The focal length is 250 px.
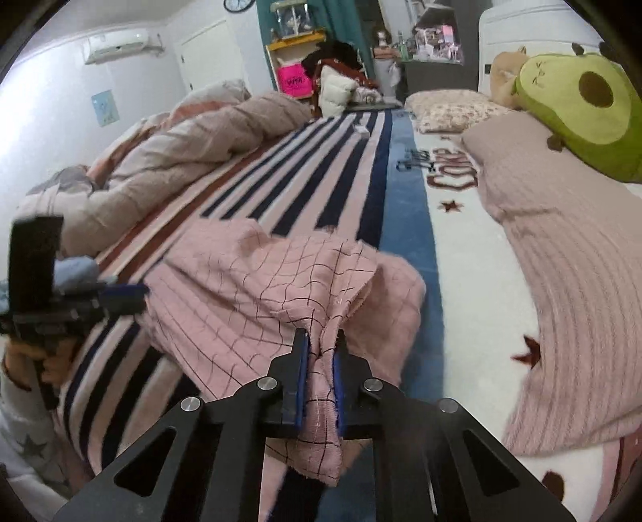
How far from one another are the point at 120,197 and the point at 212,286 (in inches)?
23.46

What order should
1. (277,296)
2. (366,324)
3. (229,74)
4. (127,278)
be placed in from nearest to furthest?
(277,296) → (366,324) → (127,278) → (229,74)

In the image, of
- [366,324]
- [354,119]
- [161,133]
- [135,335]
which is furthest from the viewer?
[354,119]

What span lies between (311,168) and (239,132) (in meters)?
0.38

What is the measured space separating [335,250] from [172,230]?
0.44 metres

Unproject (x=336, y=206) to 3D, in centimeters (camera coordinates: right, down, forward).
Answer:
(3.3, -10.5, 37.7)

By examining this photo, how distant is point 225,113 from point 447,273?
2.613 feet

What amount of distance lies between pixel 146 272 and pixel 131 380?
218 millimetres

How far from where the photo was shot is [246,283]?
0.14m

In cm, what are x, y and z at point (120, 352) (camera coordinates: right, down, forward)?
(-25.1, 10.2, 23.4)

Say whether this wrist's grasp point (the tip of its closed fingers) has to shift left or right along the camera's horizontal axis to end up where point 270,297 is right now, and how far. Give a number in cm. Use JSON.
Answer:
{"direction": "left", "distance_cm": 2.5}

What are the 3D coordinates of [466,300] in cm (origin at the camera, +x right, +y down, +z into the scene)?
(14.1, 2.6, 19.9)

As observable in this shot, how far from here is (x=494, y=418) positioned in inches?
4.66

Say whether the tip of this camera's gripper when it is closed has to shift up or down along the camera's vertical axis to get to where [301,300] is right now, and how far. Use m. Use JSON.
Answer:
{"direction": "up", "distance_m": 0.023}

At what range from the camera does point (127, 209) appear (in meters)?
0.51

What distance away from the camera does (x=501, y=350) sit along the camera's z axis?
154 millimetres

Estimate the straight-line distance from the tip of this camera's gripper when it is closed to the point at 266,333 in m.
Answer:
0.03

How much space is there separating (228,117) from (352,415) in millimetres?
857

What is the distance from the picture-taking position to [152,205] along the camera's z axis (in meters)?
0.57

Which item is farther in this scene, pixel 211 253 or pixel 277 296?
pixel 211 253

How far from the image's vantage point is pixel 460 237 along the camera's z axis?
0.859 feet

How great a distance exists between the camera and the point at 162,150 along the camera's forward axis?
0.58 m

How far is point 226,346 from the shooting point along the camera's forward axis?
0.431 ft

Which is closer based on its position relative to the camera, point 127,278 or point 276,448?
point 276,448

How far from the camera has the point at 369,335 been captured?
155 mm

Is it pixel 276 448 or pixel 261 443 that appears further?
pixel 276 448

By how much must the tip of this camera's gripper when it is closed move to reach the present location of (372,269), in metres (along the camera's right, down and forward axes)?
(0.036, -0.039, 0.029)
